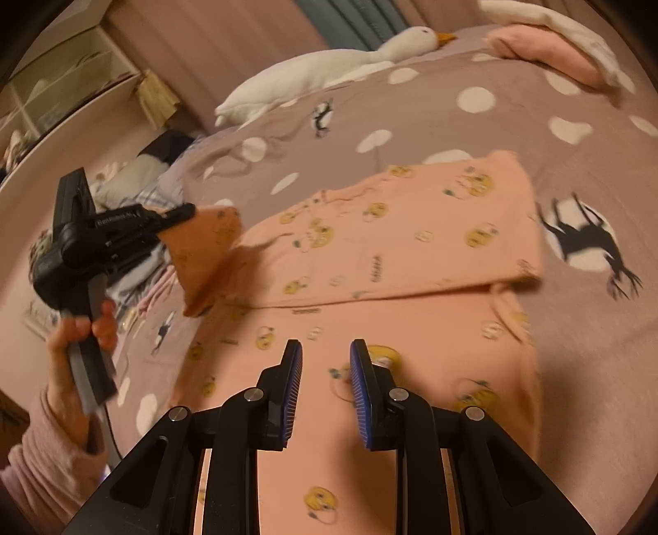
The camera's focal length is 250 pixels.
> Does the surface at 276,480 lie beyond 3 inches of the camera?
Yep.
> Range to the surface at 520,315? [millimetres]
117 millimetres.
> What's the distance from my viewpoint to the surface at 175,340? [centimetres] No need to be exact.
35 centimetres.
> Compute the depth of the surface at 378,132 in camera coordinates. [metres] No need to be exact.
0.39 metres.
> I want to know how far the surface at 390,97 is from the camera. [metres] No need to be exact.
0.38 metres.
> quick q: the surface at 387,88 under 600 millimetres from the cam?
Yep.
